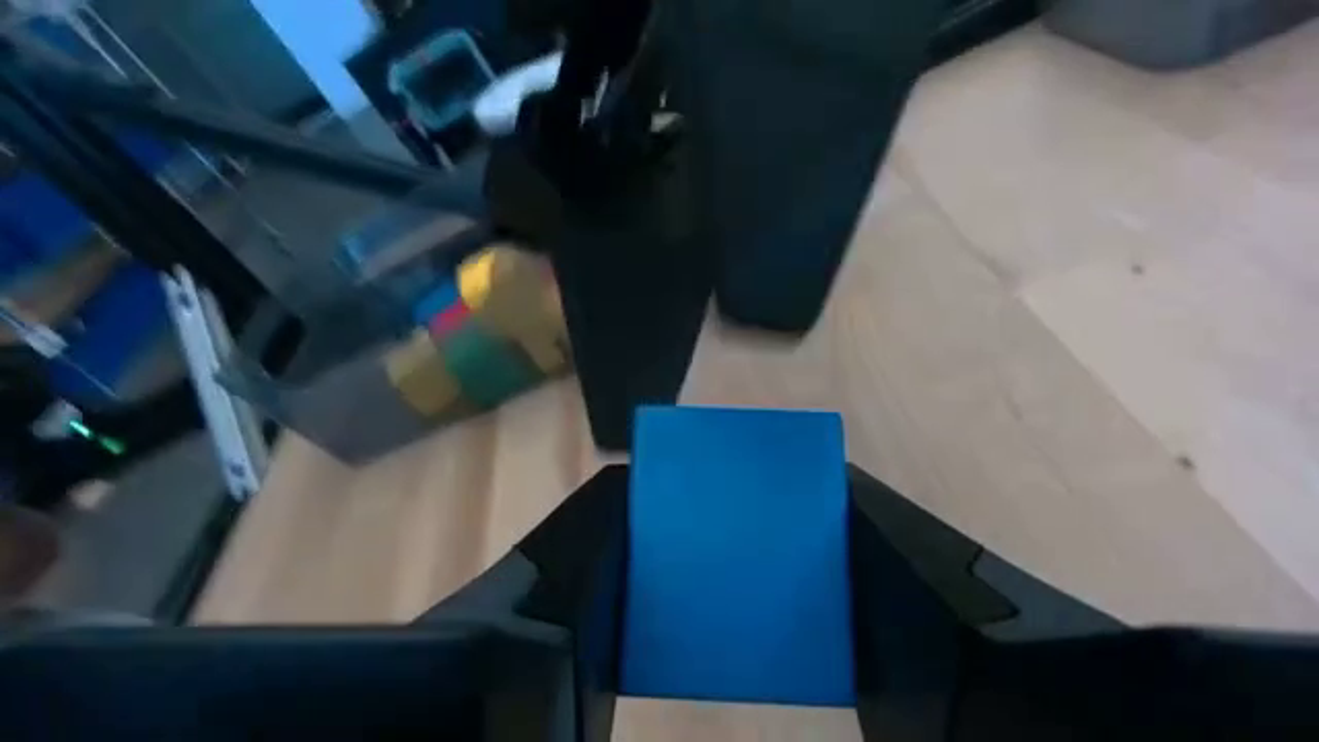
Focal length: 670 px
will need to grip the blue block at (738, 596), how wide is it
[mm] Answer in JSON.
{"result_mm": 28}
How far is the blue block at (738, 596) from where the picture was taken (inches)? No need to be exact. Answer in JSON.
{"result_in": 3}
